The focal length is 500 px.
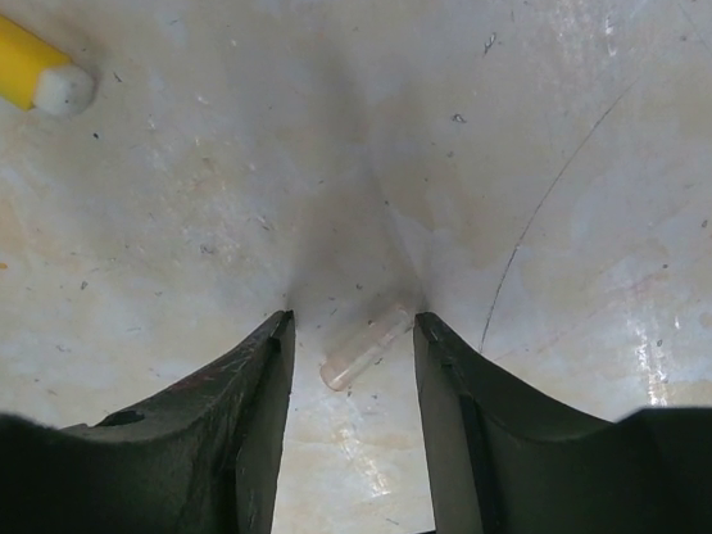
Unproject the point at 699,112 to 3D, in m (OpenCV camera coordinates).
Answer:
(0.081, -0.036, 0.114)

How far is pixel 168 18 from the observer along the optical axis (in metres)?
0.11

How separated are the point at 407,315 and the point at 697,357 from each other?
9.0cm

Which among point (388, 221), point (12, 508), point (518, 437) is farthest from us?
point (388, 221)

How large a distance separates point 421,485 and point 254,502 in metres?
0.11

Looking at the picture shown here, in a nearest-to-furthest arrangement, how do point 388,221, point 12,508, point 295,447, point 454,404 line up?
1. point 12,508
2. point 454,404
3. point 388,221
4. point 295,447

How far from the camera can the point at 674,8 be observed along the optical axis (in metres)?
0.10

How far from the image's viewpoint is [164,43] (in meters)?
0.12

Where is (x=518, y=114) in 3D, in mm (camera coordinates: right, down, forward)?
(39, -36, 118)

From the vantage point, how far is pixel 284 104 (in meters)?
0.12

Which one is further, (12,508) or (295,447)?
(295,447)

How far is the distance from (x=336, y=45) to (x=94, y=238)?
87 mm

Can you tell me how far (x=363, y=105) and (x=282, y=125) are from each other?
0.02m

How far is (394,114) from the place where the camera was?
0.394 ft

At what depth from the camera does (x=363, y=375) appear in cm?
16.2

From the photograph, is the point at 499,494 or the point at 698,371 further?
the point at 698,371

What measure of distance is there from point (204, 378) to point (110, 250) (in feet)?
0.21

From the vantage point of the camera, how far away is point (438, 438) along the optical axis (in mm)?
104

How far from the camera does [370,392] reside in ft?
0.54

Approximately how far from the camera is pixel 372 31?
0.364ft

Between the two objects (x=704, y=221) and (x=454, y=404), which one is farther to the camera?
(x=704, y=221)

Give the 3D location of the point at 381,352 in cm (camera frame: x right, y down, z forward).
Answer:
(0.8, 2.7, 15.7)

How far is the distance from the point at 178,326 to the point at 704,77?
0.15 metres
